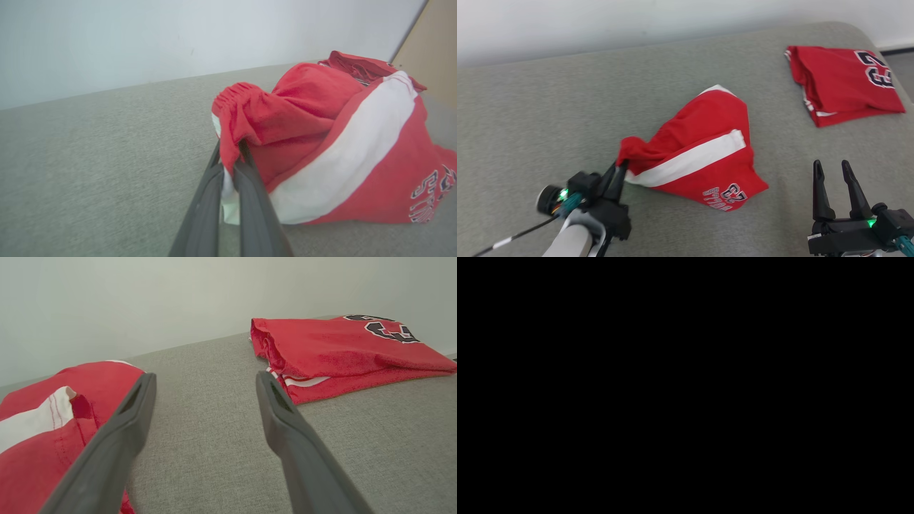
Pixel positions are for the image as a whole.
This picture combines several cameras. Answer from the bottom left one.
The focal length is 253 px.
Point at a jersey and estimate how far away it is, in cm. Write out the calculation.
Pixel: (342, 344)
Edges: (268, 362), (443, 355)
Size in the image = sqrt((443 - 268)**2 + (362 - 355)**2) = 175 px
Physical size ~ 20.5 cm
Distance = focal length * physical size / size in the image = 253 * 20.5 / 175 = 29.6 cm
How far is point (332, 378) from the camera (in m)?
0.274
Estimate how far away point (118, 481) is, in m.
0.070
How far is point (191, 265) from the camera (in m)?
0.551
